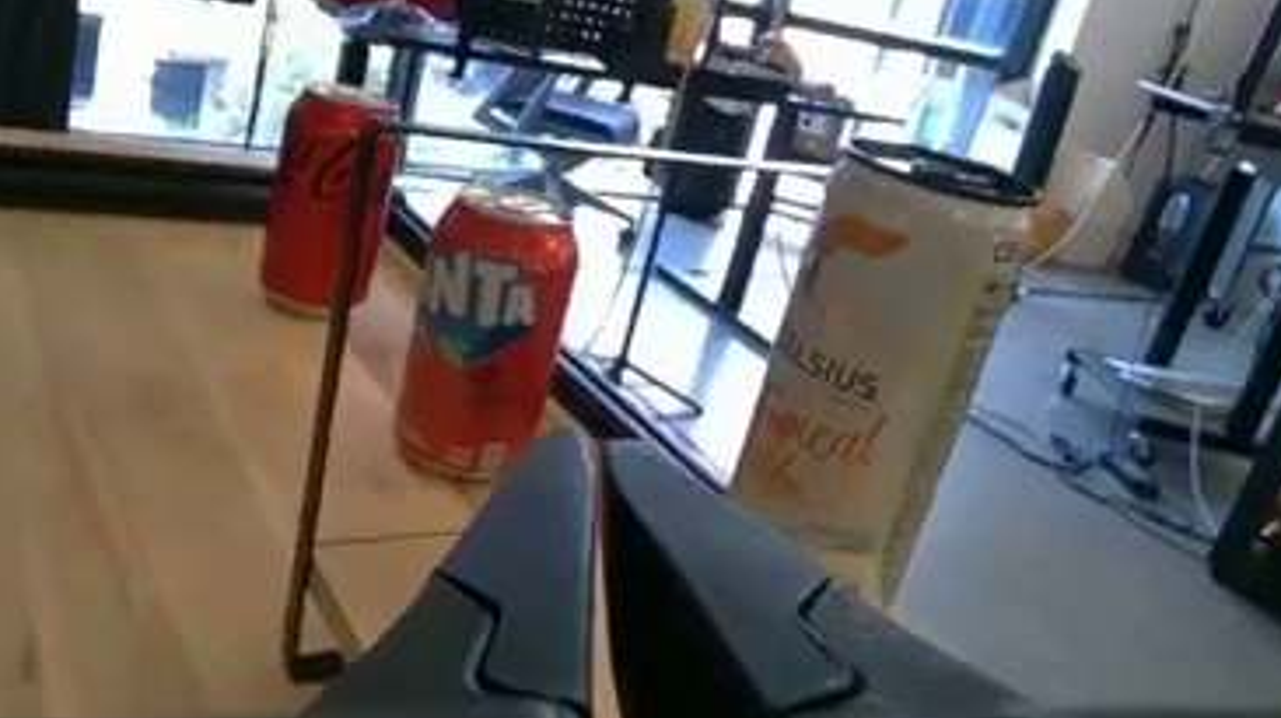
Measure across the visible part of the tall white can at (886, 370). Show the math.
Physical span ≈ 5.3 cm
Endpoints: (777, 335), (967, 397)
Span in pixels = √((967 - 777)² + (397 - 335)²) = 200 px
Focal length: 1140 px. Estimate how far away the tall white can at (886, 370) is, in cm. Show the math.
Distance from the camera = focal length · physical span / span in pixels = 1140 · 5.3 / 200 = 30.2 cm
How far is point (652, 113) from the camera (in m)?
3.68
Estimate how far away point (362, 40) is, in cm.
266.2
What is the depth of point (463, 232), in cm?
47.6
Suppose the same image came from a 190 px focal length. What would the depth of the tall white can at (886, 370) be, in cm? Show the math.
Distance from the camera = focal length · physical span / span in pixels = 190 · 5.3 / 200 = 5.0 cm
